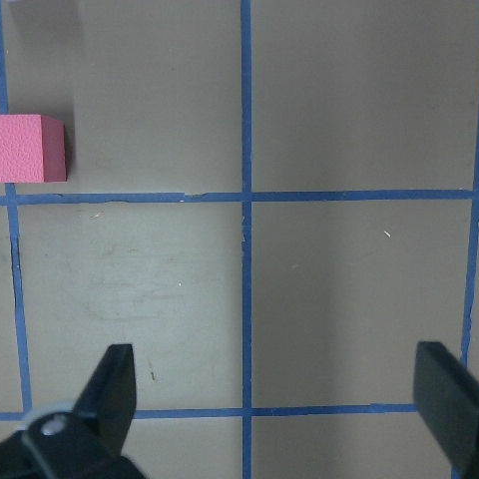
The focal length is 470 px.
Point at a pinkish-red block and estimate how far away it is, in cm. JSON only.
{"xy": [16, 149], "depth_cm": 40.9}
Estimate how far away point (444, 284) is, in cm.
50.0
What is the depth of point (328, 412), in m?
0.521
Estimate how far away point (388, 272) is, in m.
0.497
